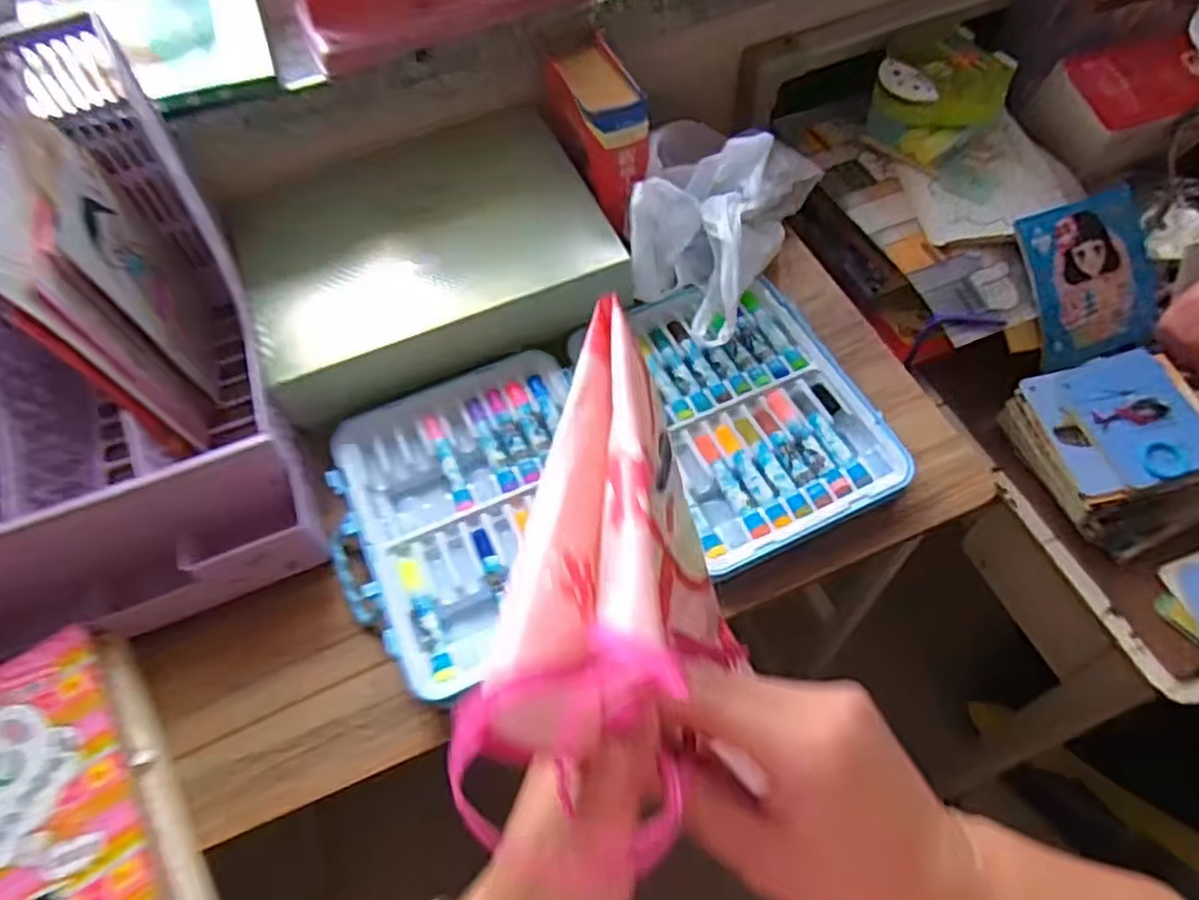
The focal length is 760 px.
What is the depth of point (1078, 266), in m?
0.730
